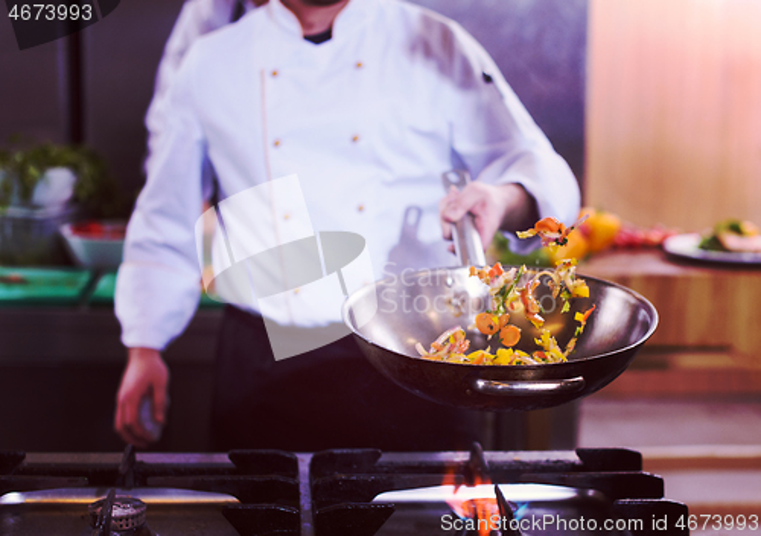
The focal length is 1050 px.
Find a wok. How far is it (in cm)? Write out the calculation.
Location: (461, 305)
Opposite edges: (346, 323), (638, 347)
Apparent span = √((638 − 346)² + (347 − 323)²) = 293 px
Physical span ≈ 35.5 cm
Distance from the camera = focal length × physical span ÷ apparent span = 1050 × 35.5 ÷ 293 = 127.2 cm
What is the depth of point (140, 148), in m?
2.036
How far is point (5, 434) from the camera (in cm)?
187.0
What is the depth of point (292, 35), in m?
1.670
